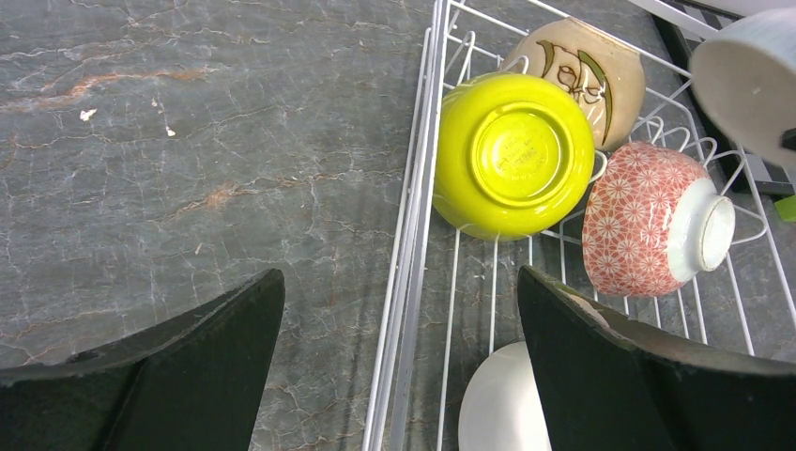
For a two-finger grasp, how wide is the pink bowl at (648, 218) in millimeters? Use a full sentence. The physical width of the pink bowl at (648, 218) comes out to 95 mm.
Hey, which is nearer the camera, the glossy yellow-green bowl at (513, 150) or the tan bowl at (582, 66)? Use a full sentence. Of the glossy yellow-green bowl at (513, 150) and the tan bowl at (582, 66), nearest the camera position is the glossy yellow-green bowl.
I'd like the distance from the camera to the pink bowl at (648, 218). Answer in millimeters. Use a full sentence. The range from the camera to the pink bowl at (648, 218) is 247 mm.
